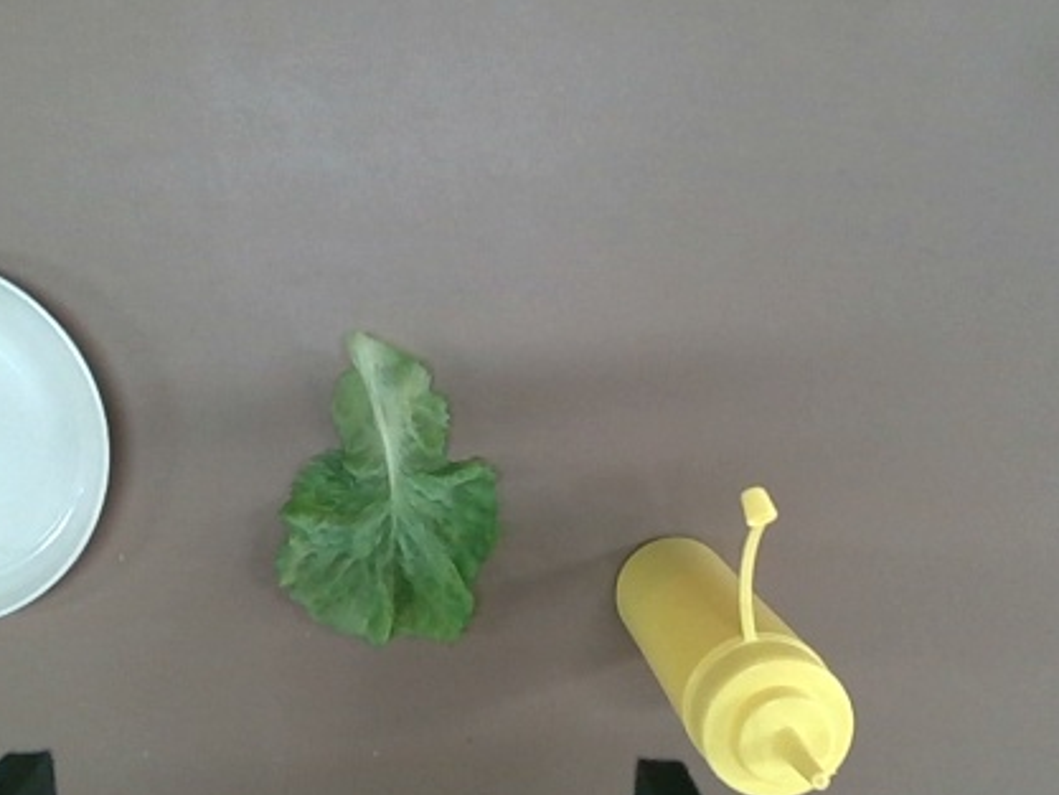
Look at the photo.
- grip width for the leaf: 11.0 centimeters
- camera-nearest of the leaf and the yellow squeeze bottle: the yellow squeeze bottle
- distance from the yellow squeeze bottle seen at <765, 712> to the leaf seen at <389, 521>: 21.5 centimeters
